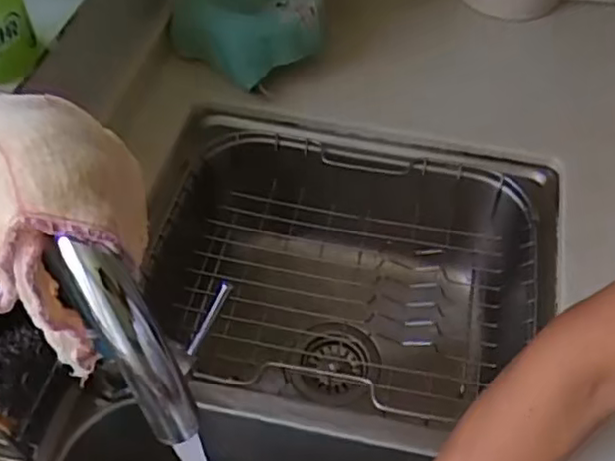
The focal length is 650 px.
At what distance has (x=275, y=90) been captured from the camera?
30.55 inches

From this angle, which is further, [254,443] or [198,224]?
[198,224]

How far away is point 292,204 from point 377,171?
10.9cm

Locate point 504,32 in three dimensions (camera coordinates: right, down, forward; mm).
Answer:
(266, -265, 883)

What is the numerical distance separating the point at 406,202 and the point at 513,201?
12.3 centimetres

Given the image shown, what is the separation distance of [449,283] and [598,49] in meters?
0.477

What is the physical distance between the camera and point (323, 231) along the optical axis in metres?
0.781

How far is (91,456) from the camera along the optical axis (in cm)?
82.4

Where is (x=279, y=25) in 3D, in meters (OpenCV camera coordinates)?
(-0.029, -0.227, 0.748)

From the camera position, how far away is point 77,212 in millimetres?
270

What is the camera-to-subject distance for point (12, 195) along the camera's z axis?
0.267 metres

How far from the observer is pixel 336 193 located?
0.780 metres

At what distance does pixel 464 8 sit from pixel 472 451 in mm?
735

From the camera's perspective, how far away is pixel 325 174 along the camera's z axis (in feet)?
2.537

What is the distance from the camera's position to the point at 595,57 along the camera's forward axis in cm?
95.7

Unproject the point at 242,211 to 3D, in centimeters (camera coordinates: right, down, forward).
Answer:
(-7.5, -2.1, 78.0)

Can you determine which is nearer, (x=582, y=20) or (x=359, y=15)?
(x=582, y=20)

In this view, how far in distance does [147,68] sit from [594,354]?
607 millimetres

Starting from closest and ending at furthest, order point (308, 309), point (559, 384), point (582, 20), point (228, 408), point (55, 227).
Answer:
1. point (55, 227)
2. point (559, 384)
3. point (228, 408)
4. point (308, 309)
5. point (582, 20)

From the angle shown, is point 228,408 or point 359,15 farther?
point 359,15

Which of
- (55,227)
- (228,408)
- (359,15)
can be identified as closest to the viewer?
(55,227)

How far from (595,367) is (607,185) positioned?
80.1cm

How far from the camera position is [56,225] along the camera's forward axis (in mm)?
265
